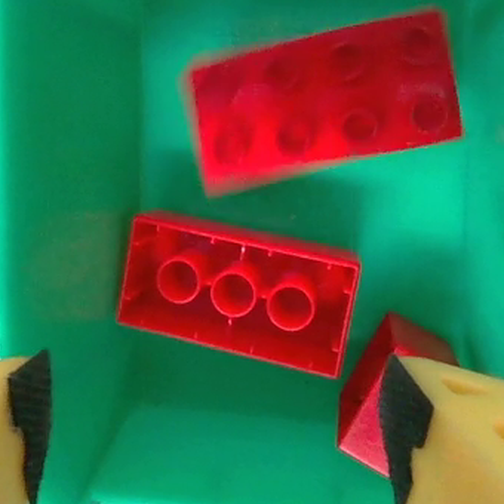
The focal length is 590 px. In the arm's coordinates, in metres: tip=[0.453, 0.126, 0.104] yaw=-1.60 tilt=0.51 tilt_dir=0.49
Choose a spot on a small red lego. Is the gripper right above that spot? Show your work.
Small red lego: pixel (403, 338)
Where the gripper would land: (275, 299)
Gap right in the image ≈ 0.032 m
Gap up in the image ≈ -0.011 m
Image right, in the arm's axes = (cos(yaw), sin(yaw)) = (cos(-1.60), sin(-1.60)) = (-0.029, -1.000)
Image up, in the arm's axes = (-sin(yaw), cos(yaw)) = (1.000, -0.029)
Move = gap right · image right + gap up · image up = 0.032 · (-0.029, -1.000) + (-0.011) · (1.000, -0.029) = (-0.012, -0.032) m
New position = tip + move = (0.453, 0.126) + (-0.012, -0.032) = (0.441, 0.094) m
Distance to move = √((-0.012)² + (-0.032)²) = 0.034 m
Lined up (within 0.02 m)? 0.034 ≥ 0.02, so no
